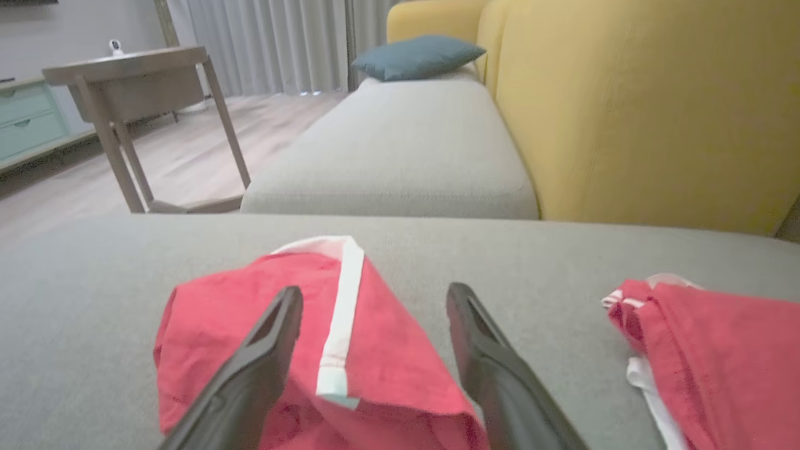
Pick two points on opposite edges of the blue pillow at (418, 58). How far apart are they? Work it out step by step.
True span ≈ 49.5 cm
Opposite edges: (365, 71), (473, 45)
Apparent span = sqrt((473 - 365)^2 + (71 - 45)^2) = 111 px
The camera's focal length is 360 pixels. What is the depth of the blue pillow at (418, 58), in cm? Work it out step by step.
Depth = focal length * true span / apparent span = 360 * 49.5 / 111 = 160.5 cm
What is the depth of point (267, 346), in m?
0.088
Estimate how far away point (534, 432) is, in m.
0.061
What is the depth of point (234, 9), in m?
3.405
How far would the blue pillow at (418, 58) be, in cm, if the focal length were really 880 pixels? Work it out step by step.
Depth = focal length * true span / apparent span = 880 * 49.5 / 111 = 392.4 cm
